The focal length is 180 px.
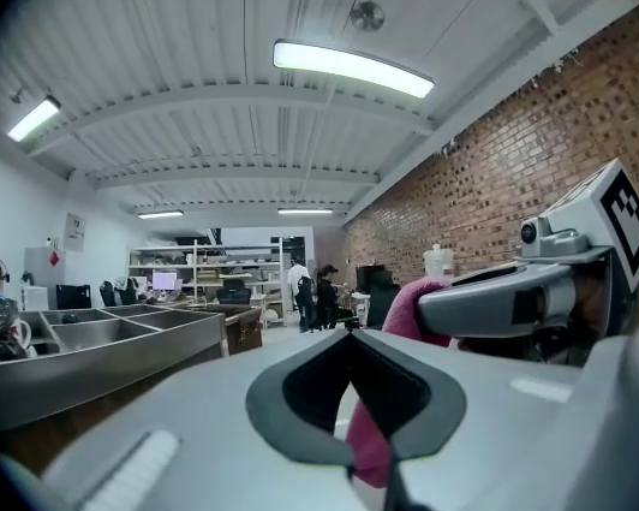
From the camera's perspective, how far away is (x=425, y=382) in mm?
54

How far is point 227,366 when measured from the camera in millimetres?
72

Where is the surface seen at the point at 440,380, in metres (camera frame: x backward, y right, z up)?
(-0.053, 0.043, -0.048)

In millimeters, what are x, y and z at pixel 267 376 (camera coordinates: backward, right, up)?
(-67, -22, -49)

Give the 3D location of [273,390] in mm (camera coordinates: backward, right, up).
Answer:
(-59, -18, -49)

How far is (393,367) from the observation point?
0.238 feet

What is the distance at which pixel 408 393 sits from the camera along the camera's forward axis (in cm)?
6.2

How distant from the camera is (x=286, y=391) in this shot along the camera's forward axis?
6.4 centimetres

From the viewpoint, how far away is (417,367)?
0.063 metres

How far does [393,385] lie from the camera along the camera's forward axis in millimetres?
72

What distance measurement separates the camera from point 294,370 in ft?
0.238

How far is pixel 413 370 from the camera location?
0.203ft
